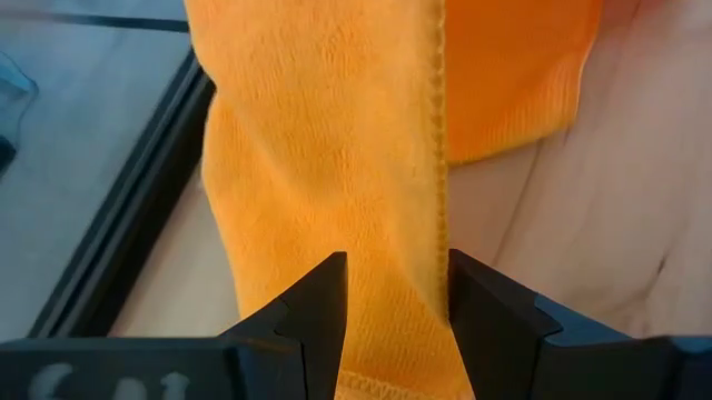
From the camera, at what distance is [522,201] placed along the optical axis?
0.14 m

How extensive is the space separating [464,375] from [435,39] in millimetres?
107

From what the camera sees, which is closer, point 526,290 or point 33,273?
point 526,290

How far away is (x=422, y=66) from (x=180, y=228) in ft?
0.54

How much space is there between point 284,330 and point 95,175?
1998 millimetres

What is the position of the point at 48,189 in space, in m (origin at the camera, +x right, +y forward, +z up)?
(-1.515, 1.736, 0.071)

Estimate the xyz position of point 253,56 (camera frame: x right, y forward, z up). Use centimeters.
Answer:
(-3.8, 12.7, 5.2)

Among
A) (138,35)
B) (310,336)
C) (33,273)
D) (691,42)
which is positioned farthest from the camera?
(138,35)

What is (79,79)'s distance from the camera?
6.602 feet

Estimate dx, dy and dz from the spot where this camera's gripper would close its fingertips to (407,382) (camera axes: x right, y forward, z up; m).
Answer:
(0.007, 0.017, -0.044)

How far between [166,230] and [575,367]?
0.20 metres

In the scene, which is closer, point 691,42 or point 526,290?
point 526,290

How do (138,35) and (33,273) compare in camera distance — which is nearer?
(33,273)

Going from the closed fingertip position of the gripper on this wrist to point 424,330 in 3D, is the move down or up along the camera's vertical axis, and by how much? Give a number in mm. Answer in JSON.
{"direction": "down", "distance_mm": 25}

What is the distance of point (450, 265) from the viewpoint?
3.80 inches

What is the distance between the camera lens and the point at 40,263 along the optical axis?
61.42 inches

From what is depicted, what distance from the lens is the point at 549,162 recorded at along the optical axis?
14.3cm

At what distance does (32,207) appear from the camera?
67.95 inches

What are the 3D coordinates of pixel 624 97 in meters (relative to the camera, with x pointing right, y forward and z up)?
(0.105, 0.141, 0.042)

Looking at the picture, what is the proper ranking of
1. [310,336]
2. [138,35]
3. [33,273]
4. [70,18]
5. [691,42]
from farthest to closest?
[70,18], [138,35], [33,273], [691,42], [310,336]

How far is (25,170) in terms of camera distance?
6.118ft

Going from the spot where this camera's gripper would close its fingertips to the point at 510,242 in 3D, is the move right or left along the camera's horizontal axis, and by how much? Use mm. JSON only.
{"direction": "right", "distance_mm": 47}

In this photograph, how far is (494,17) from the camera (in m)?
0.16

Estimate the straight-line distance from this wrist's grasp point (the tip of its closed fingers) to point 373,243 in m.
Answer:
0.03

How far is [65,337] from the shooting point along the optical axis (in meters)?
0.18

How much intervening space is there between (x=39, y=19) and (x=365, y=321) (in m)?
3.50

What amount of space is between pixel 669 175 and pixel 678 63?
0.05 metres
